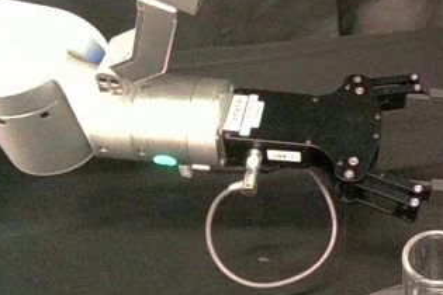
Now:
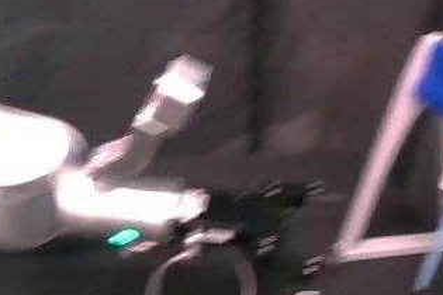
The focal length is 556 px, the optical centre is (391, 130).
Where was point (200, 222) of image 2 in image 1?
[255, 141]
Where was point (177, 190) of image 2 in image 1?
[222, 97]
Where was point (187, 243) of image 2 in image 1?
[243, 169]
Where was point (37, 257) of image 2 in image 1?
[96, 176]
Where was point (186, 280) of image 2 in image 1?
[261, 205]
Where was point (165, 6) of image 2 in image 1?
out of view
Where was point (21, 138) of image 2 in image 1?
[10, 34]
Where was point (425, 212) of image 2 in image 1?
out of view
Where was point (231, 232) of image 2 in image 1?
[301, 150]
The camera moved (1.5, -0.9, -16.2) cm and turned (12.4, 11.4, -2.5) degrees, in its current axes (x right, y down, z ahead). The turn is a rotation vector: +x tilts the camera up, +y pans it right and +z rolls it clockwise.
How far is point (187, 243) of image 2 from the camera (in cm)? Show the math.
Match in image 1: (243, 169)
Lens distortion: small
With the camera's turn undone = (243, 169) rotated by (-12.4, -11.4, 2.5) degrees = (102, 292)
Shift in x = 102 - 187 = -85 px
Pixels from centre = 102 - 391 = -289 px
Depth = (focal length * move right - pixels from centre * move ahead) / shift = (556 * 1.5 - (-289) * (-16.2)) / (-85) = (834 - 4681.8) / (-85) = -3847.8 / (-85) = 45.3 cm
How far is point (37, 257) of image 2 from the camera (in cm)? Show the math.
Match in image 1: (96, 176)
Lens distortion: too large to triangulate
Depth by eye: about 56.2 cm
